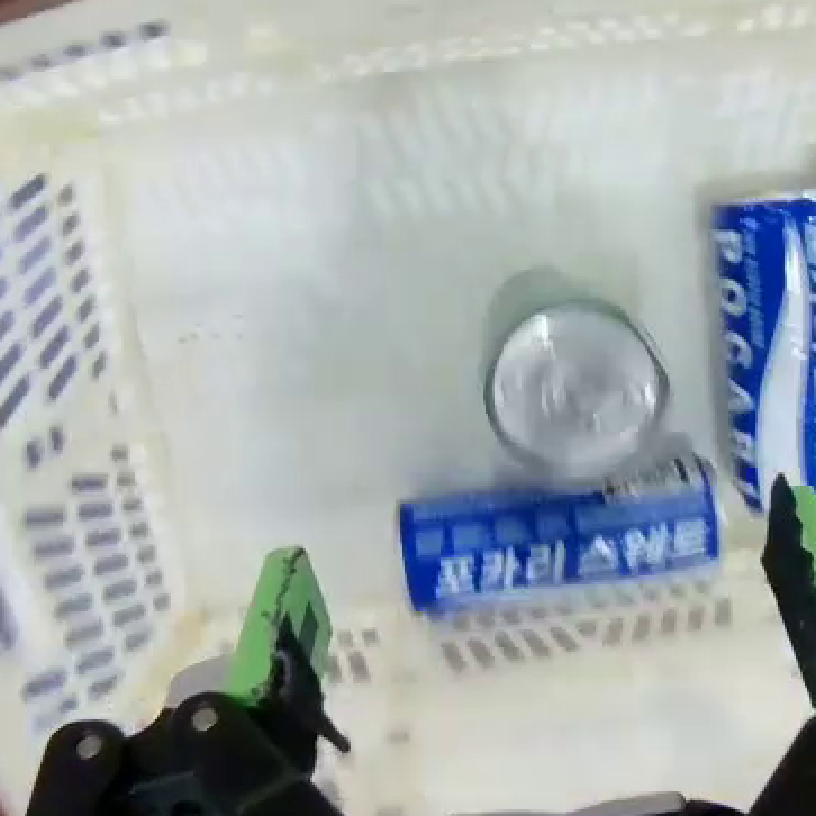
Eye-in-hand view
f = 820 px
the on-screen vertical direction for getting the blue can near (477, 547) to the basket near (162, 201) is up
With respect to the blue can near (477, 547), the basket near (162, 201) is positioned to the left in the frame.
